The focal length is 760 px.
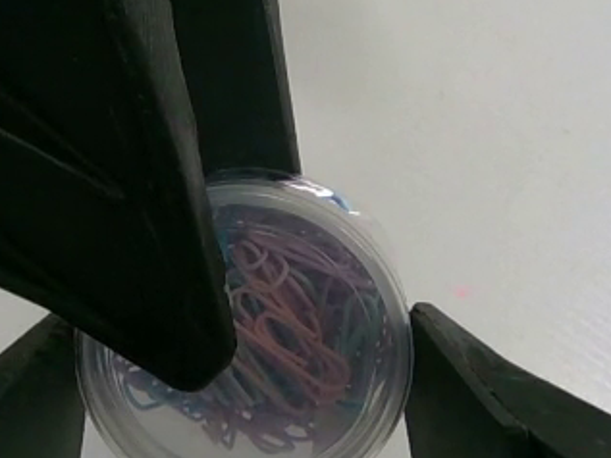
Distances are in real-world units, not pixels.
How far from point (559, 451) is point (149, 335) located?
63 mm

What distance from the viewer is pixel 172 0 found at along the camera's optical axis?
0.158 meters

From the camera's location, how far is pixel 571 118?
320 millimetres

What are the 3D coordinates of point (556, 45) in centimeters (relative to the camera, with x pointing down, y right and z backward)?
(-7.9, 10.7, -33.0)

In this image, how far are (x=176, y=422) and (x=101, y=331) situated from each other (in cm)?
2.5

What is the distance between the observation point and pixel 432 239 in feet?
1.030

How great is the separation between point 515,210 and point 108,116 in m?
0.240

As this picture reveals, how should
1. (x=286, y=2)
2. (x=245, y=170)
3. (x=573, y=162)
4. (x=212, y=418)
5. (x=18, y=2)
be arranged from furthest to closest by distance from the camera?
(x=286, y=2), (x=573, y=162), (x=245, y=170), (x=212, y=418), (x=18, y=2)

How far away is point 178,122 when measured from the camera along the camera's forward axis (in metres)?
0.105

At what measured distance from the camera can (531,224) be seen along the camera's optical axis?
1.017 feet

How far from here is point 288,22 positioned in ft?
1.155

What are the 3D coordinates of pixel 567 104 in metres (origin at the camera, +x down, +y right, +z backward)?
(-0.052, 0.109, -0.322)

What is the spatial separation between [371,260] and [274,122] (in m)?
0.046

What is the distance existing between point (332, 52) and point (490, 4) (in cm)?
7.3

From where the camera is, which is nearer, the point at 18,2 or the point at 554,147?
the point at 18,2

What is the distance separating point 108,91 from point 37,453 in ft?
0.171

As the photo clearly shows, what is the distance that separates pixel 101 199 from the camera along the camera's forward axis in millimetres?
106

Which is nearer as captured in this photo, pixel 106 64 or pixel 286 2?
pixel 106 64

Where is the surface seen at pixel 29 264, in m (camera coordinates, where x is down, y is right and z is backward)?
(0.005, -0.042, -0.113)

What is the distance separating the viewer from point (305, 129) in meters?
0.336

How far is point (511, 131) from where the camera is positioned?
12.67 inches

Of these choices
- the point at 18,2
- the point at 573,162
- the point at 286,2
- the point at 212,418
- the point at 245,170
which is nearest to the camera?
the point at 18,2

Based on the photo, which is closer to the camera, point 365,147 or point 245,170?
point 245,170
